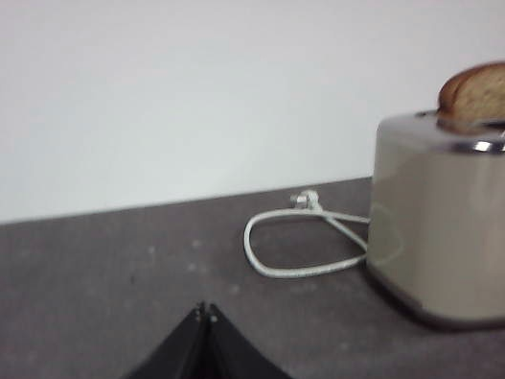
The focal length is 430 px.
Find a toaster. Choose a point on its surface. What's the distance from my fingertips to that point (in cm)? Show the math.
Where the fingertips would meet: pixel (205, 318), depth ~ 13.3 cm
Toaster: pixel (438, 230), depth ~ 36.8 cm
Forward = object depth - fingertip depth = 36.8 - 13.3 = 23.5 cm
Right of the fingertips ~ 19.6 cm
Down from the fingertips ~ -2.7 cm
Straight-line distance = sqrt(forward**2 + right**2 + down**2) = sqrt(23.5**2 + 19.6**2 + (-2.7)**2) = 30.7 cm
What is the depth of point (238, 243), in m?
0.618
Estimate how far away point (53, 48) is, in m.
0.677
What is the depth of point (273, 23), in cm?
72.5
